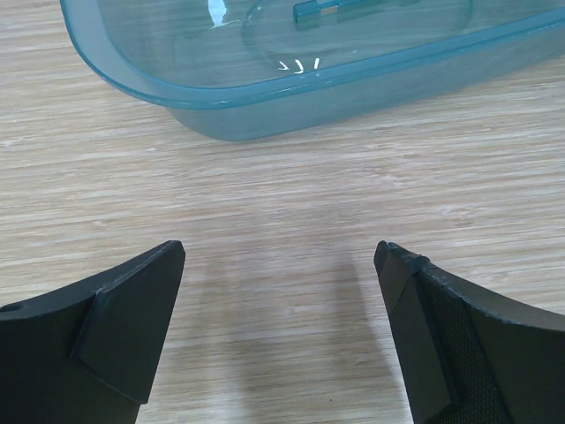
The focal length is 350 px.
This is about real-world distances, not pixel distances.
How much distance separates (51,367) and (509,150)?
0.831 ft

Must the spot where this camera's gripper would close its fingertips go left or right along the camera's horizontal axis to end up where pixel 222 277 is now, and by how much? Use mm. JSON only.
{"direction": "left", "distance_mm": 32}

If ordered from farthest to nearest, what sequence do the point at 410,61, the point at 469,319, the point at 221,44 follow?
the point at 221,44 → the point at 410,61 → the point at 469,319

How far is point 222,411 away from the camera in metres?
0.167

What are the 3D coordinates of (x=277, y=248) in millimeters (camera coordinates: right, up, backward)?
(-4, -21, -198)

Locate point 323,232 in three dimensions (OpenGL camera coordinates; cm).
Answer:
(2.3, -1.2, -20.1)

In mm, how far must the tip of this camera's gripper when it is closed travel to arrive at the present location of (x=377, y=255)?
53

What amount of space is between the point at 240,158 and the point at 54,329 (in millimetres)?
167

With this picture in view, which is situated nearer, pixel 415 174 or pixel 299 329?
pixel 299 329

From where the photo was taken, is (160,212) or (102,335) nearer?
(102,335)

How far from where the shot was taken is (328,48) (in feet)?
0.829

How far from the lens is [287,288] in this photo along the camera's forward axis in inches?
7.45

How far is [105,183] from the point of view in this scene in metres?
0.222

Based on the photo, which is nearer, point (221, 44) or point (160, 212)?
point (160, 212)

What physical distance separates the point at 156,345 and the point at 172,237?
0.090 m

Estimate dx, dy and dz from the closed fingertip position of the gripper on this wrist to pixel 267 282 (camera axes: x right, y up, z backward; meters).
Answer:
(-0.006, -0.021, -0.042)

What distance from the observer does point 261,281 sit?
0.191 metres

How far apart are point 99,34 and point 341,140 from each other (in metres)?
0.147

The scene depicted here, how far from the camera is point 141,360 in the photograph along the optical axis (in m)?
0.110

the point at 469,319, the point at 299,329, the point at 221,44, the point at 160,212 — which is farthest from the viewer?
the point at 221,44

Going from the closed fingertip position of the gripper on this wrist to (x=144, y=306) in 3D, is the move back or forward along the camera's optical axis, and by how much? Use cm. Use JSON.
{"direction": "back", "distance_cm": 3.8}

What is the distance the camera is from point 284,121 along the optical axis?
20.6 centimetres

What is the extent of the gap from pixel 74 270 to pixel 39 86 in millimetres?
157

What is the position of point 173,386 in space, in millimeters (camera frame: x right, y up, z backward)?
(-55, -88, -172)

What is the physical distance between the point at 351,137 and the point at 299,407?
16.1 centimetres

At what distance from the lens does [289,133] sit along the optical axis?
22.7 centimetres

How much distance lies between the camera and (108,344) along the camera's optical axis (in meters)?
0.089
